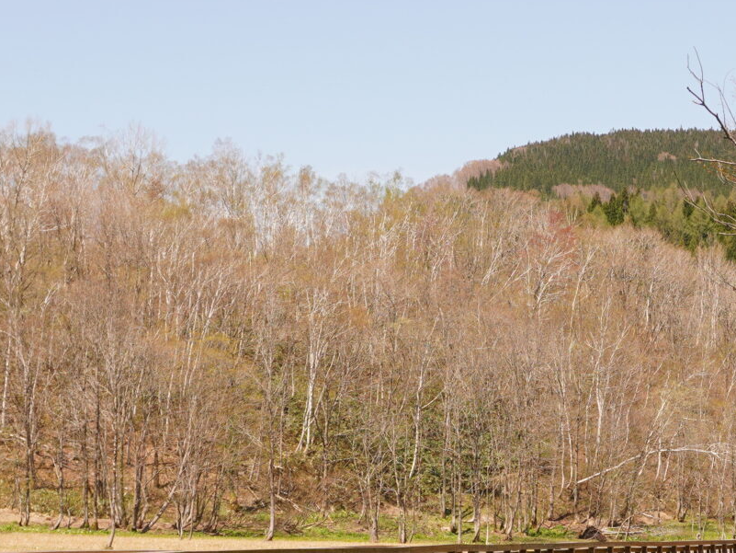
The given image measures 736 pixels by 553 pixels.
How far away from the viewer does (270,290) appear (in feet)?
237

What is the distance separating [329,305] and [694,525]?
22.7 meters

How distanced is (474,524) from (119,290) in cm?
2069

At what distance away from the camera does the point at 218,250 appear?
258ft

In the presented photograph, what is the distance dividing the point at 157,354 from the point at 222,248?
18.1 m

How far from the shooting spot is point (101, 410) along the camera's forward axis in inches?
2462

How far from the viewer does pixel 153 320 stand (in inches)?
2813

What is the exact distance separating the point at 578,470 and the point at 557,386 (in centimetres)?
429

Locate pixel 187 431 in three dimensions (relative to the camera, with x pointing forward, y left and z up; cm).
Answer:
(5756, 763, -654)

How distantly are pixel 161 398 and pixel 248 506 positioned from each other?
829 centimetres

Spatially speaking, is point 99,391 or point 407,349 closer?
point 99,391

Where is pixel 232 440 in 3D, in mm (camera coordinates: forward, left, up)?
(67818, 6785, -8161)

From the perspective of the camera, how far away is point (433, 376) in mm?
68812

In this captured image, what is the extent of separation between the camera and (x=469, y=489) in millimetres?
67733

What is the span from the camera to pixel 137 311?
68412mm

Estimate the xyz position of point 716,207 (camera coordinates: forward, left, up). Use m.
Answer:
(6.99, -1.74, 0.34)

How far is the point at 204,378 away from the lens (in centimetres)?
6253

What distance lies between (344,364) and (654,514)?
18650mm

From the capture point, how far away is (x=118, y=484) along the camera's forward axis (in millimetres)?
56435

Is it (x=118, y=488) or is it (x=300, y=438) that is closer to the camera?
(x=118, y=488)
